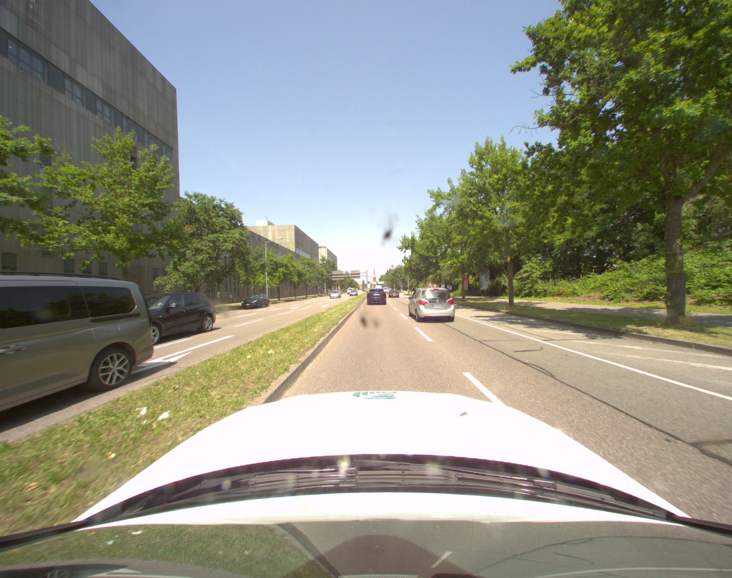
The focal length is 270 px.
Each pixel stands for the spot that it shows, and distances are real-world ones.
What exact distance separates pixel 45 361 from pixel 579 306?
67.6 ft

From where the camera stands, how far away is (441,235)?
27.5 meters

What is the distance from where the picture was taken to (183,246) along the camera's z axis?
22.8 meters

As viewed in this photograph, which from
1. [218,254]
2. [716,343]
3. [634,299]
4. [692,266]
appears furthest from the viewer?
[218,254]

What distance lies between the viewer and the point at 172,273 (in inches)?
1032

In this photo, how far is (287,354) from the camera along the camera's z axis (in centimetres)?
571

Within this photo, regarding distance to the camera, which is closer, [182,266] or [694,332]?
[694,332]

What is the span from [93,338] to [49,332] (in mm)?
579

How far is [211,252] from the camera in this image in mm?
25618

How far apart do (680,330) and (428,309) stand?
7.46m

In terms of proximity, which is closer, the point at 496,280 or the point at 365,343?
the point at 365,343

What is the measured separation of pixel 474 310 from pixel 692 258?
12.1 metres

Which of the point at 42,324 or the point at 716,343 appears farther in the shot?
the point at 716,343

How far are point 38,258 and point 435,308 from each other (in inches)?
1085

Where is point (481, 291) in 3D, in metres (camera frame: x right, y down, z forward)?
(16.37, 0.53, 40.81)

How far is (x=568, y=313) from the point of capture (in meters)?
13.6

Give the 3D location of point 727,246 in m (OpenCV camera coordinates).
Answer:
(19.04, -2.15, 14.62)

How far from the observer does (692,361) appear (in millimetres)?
5348

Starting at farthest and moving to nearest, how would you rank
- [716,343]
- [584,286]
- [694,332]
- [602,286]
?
[584,286]
[602,286]
[694,332]
[716,343]

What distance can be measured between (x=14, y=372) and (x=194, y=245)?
25.7 metres

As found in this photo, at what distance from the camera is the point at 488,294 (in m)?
35.7

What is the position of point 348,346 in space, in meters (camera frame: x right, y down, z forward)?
(-0.60, 1.59, 7.38)

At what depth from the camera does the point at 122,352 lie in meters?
4.47
